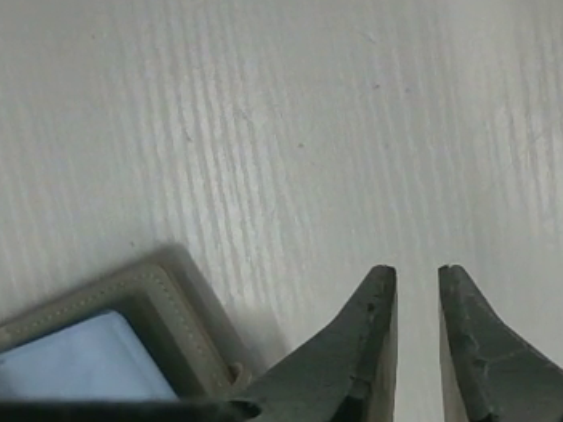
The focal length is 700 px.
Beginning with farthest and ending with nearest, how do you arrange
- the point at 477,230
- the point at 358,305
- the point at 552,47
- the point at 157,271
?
1. the point at 157,271
2. the point at 477,230
3. the point at 552,47
4. the point at 358,305

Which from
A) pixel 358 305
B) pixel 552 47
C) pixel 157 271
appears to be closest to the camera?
pixel 358 305

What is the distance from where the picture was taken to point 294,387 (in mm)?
84

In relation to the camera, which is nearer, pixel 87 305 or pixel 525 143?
pixel 525 143

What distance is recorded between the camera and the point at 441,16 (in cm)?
18.8

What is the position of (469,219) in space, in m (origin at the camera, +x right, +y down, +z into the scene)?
(0.057, 0.002, 0.204)

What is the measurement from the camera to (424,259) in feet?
0.69

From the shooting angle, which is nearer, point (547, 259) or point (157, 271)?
point (547, 259)

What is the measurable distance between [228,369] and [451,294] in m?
0.12

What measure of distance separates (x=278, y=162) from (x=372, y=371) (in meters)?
0.13

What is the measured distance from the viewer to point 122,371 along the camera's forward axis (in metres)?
0.22

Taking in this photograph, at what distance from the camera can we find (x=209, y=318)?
0.23m

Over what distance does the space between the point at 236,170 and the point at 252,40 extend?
0.127 feet

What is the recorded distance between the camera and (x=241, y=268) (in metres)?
0.22

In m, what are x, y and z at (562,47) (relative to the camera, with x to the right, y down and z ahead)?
(0.079, -0.046, 0.183)

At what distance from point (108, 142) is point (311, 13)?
72 millimetres

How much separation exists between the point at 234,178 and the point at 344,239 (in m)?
0.04

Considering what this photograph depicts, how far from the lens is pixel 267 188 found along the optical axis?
0.21m

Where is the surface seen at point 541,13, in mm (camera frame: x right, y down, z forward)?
(72, -55, 182)

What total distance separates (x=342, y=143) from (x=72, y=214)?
8.6 cm

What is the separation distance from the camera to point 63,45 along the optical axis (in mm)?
213

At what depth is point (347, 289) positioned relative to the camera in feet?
0.72

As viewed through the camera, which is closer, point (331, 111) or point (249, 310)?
point (331, 111)
